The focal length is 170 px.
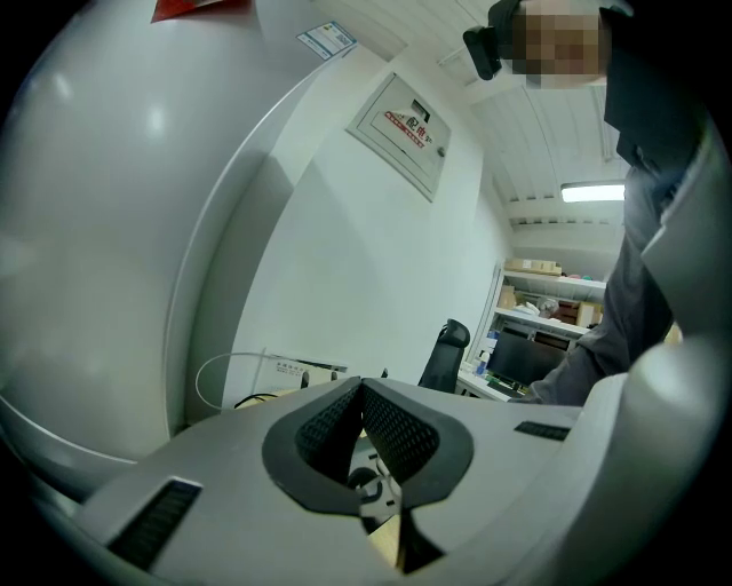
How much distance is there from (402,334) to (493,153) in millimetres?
2231

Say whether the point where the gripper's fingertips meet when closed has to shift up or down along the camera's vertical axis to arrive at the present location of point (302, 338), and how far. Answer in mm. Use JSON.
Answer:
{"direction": "down", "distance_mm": 103}

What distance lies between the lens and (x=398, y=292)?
710mm

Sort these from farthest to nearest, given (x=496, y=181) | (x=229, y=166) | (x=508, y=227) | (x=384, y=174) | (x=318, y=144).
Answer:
1. (x=508, y=227)
2. (x=496, y=181)
3. (x=384, y=174)
4. (x=318, y=144)
5. (x=229, y=166)

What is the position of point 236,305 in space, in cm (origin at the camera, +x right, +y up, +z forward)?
(-39.4, -4.5, 45.8)

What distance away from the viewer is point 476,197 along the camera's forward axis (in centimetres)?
95.4

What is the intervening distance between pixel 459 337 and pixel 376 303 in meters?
0.826

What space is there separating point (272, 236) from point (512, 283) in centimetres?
242.8

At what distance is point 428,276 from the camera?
791 mm

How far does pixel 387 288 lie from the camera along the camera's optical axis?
0.677m

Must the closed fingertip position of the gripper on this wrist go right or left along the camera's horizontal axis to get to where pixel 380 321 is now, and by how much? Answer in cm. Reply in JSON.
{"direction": "right", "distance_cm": 5.5}

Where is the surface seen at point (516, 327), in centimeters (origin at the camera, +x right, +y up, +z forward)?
(200.6, -49.5, 182.5)

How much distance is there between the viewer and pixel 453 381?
3.735ft

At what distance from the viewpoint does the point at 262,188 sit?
53.3cm

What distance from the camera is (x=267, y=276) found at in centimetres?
45.8

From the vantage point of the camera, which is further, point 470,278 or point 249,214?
point 470,278

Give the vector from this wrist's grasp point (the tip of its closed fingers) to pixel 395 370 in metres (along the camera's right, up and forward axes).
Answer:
(0.139, -0.331, 0.670)

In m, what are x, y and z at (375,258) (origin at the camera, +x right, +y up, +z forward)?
(0.041, 0.120, 0.630)

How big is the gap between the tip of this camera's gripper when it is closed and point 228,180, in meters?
0.293

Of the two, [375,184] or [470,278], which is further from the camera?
[470,278]

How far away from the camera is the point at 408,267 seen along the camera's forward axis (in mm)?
719

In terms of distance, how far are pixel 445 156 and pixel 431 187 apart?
0.918 feet

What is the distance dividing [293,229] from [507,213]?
9.124ft

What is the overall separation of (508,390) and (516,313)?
84.2 centimetres

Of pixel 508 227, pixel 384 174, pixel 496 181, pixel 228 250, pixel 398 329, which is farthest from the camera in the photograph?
pixel 508 227

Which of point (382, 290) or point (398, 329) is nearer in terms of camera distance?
point (382, 290)

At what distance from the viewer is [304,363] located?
547 mm
